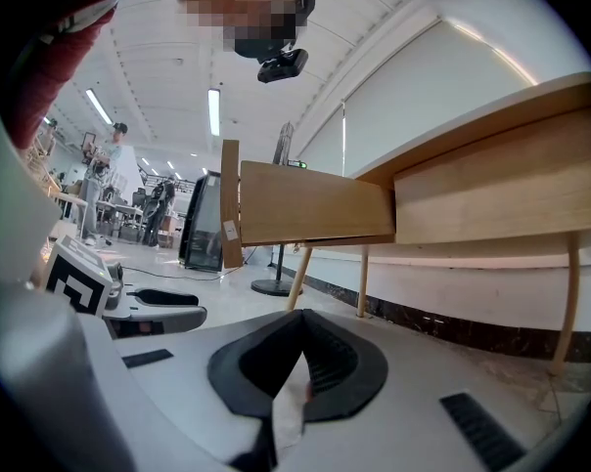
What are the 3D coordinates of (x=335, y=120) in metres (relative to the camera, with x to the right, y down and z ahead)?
(0.581, -1.767, 1.856)

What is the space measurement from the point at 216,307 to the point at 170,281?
1.592ft

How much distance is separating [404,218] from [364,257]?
531 mm

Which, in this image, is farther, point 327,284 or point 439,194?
point 327,284

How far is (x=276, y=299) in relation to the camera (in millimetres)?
861

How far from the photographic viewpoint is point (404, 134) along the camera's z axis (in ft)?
2.660

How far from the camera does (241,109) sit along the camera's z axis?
2.305 meters

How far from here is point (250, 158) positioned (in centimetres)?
393.2

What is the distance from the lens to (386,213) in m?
0.194

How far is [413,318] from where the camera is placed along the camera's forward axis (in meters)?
0.480

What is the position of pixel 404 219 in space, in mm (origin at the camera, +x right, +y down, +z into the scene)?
(158, -24, 181)

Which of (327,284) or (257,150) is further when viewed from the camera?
(257,150)

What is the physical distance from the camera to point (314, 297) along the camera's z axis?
1008 mm

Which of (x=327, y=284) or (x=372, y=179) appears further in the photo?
(x=327, y=284)

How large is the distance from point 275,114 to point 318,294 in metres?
3.201

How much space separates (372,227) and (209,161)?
16.467 feet

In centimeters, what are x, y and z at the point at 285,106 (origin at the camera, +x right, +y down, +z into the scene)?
(-22.2, -239.5, 219.1)

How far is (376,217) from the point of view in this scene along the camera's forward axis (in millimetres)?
184

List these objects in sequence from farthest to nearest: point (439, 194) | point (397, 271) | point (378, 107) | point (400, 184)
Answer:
1. point (378, 107)
2. point (397, 271)
3. point (400, 184)
4. point (439, 194)

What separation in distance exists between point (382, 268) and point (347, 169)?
1.162 m

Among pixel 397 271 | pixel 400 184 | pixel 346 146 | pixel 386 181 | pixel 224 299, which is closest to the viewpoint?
pixel 400 184

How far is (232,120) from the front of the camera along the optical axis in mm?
2577

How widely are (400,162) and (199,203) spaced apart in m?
1.669
